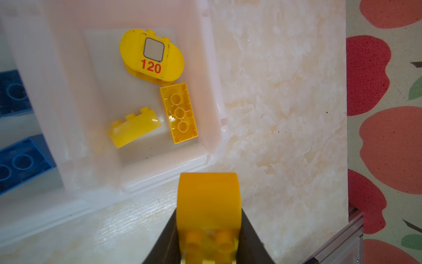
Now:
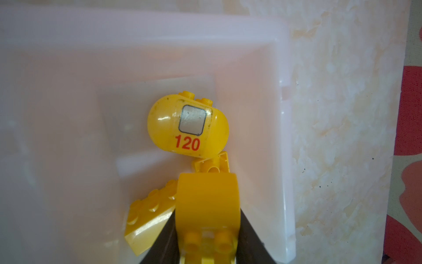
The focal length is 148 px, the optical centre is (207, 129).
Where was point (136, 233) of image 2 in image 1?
[115, 130]
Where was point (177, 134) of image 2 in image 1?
[142, 58]
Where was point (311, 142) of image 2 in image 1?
[266, 92]
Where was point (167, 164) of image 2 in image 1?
[142, 96]
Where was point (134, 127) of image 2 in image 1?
[113, 64]
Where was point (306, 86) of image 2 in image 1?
[256, 44]
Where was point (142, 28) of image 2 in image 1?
out of view
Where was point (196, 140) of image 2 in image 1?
[158, 65]
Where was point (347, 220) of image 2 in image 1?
[309, 165]
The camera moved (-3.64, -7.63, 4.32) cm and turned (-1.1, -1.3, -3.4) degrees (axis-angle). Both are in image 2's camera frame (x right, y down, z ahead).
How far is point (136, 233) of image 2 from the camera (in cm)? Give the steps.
Match in image 1: (115, 130)
Lens distortion: small, but non-square pixels can throw off triangulation
Estimated depth ≈ 10.4 cm
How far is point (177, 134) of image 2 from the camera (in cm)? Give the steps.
Match in image 1: (142, 58)
Lens distortion: small, but non-square pixels can throw off triangulation
Estimated depth ≈ 10.6 cm
